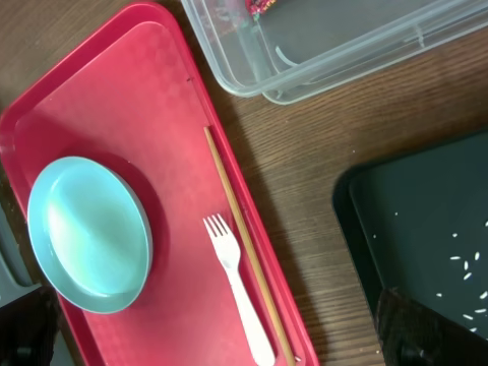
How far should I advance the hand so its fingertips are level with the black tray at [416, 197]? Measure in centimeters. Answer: 14.8 cm
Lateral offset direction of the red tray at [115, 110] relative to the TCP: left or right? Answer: Left
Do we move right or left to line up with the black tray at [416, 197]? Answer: Right
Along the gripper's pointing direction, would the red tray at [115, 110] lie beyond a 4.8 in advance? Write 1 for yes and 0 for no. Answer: 1
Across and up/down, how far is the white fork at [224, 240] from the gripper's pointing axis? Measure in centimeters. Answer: Right by 0.5 cm, then down by 11.0 cm
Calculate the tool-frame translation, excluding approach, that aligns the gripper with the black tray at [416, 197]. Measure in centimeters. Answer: Right by 14.8 cm, then down by 4.2 cm
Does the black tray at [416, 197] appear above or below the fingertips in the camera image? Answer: Above
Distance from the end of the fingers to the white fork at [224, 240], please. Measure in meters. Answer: 0.221 m
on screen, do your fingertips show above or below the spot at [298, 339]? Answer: Above
